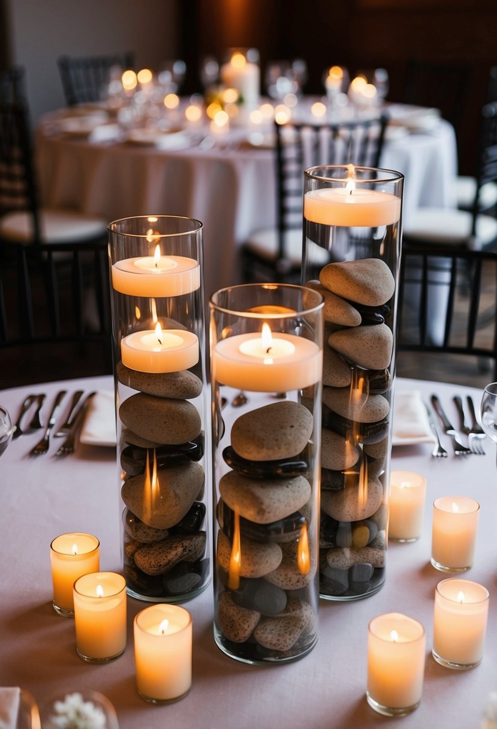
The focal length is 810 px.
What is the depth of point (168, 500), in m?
0.834
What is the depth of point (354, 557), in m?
0.841
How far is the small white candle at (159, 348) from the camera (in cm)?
83.3
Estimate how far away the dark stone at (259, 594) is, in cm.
73.5
